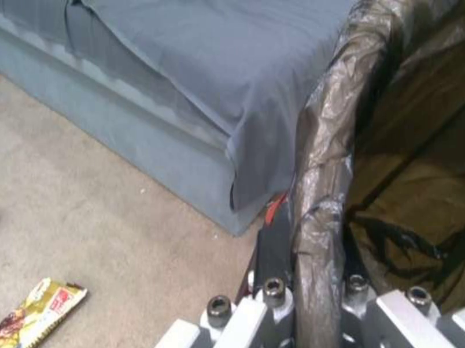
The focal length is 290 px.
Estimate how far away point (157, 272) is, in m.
0.599
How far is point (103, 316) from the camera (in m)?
0.524
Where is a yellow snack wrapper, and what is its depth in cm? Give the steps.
Position in the image: (32, 324)
Endpoints: (15, 309), (44, 338)
Span in the image = sqrt((44 - 15)^2 + (338 - 309)^2) = 41 px
Real span ≈ 7.3 cm
Distance = focal length * real span / span in the image = 290 * 7.3 / 41 = 51.6 cm
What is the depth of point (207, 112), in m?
0.490
